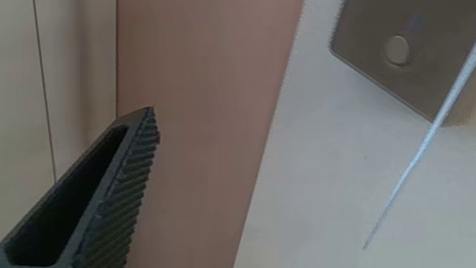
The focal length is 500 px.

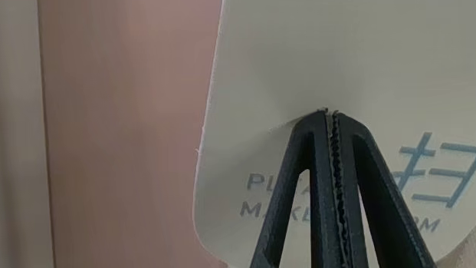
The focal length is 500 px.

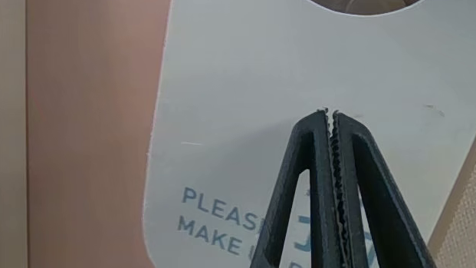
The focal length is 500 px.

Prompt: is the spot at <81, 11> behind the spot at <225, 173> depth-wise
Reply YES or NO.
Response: YES

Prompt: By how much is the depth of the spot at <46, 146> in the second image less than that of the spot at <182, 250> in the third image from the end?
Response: 13.6 cm

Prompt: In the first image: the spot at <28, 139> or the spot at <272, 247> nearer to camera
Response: the spot at <272, 247>

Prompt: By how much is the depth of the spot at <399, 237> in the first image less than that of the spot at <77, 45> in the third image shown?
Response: 16.4 cm

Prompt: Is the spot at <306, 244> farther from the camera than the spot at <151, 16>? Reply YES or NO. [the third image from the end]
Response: NO

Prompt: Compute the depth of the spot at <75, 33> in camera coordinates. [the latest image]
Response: 43.0 cm

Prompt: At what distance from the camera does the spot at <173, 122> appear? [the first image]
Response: 57.9 cm

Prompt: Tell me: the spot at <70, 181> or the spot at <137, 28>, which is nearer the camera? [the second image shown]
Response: the spot at <137, 28>

